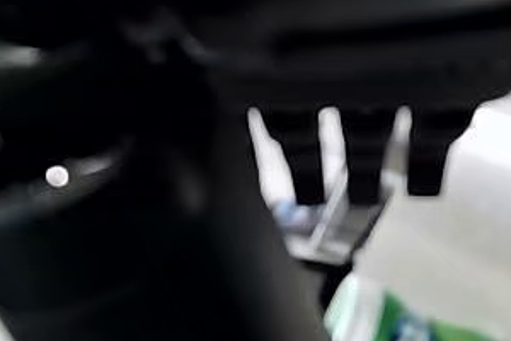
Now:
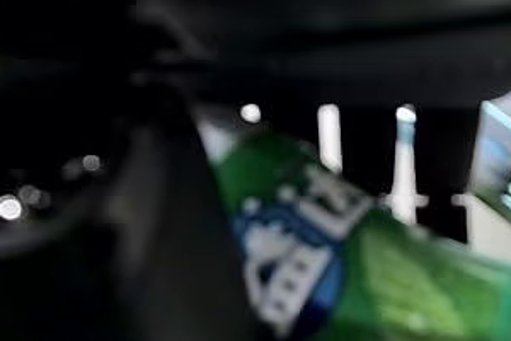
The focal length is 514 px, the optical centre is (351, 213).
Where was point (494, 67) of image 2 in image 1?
on the gripper
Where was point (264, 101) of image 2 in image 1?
on the gripper
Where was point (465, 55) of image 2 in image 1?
on the gripper
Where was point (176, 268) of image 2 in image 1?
on the gripper
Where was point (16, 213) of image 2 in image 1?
on the gripper
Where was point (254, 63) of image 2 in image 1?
on the gripper
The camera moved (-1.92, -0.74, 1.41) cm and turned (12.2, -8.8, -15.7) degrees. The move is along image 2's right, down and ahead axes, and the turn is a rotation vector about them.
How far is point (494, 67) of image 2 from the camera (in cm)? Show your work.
Match in image 1: it moves with the camera, so can't triangulate
Depth: about 6.7 cm
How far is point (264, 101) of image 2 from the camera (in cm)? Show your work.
Match in image 1: it moves with the camera, so can't triangulate
Depth: about 7.5 cm
